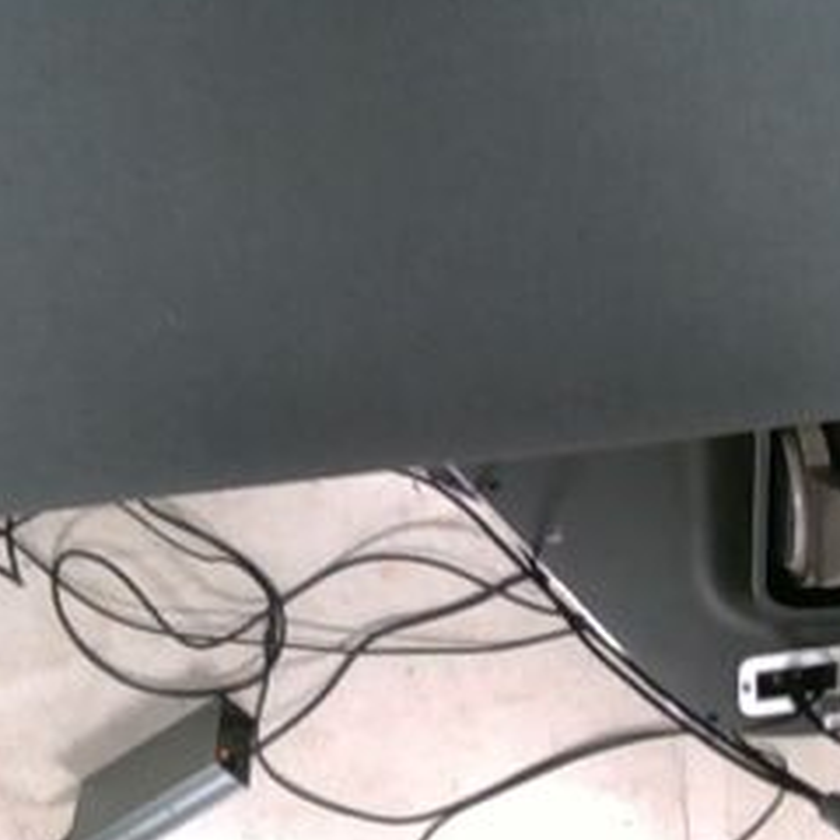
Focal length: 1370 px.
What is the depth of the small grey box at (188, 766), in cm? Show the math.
Physical span ≈ 22.5 cm
Edges: (68, 838), (254, 727)
Span in pixels = √((254 − 68)² + (838 − 727)²) = 217 px
Distance = focal length × physical span / span in pixels = 1370 × 22.5 / 217 = 142.1 cm
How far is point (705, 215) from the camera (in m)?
0.175
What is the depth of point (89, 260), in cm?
17.2
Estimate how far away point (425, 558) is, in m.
1.292
